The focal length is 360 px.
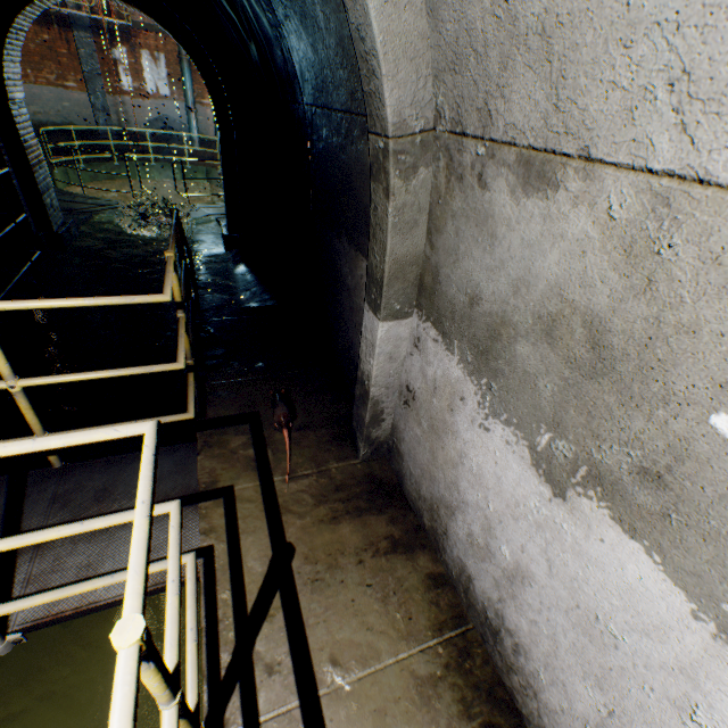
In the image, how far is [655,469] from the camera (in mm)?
1023

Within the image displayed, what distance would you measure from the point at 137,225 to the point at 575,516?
1161cm

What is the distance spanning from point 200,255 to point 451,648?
8518 millimetres

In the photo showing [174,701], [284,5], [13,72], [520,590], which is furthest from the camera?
[13,72]

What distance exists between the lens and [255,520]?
2.39 metres

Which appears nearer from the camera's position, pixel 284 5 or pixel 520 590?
pixel 520 590

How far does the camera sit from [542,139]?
1.13 meters

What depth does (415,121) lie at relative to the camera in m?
1.60

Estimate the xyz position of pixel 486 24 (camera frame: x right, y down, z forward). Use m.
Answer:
(0.39, -1.08, 1.16)

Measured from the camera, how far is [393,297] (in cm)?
210

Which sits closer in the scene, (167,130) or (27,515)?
(27,515)

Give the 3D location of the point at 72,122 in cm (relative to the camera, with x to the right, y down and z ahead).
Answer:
(-1296, -1074, 1617)

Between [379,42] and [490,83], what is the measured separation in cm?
49

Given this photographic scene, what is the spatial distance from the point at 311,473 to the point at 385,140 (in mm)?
2195

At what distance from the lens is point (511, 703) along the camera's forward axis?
1784 millimetres

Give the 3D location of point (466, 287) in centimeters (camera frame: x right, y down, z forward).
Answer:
(48, -36, 169)

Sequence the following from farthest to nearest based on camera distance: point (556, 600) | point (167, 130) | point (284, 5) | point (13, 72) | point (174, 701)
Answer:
point (167, 130)
point (13, 72)
point (284, 5)
point (556, 600)
point (174, 701)

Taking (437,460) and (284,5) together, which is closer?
(437,460)

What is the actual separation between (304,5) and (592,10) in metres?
2.40

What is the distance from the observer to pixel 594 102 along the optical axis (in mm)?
941

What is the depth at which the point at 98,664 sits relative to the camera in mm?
2465

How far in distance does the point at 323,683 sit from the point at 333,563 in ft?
1.86

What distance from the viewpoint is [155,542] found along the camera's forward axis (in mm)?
2219
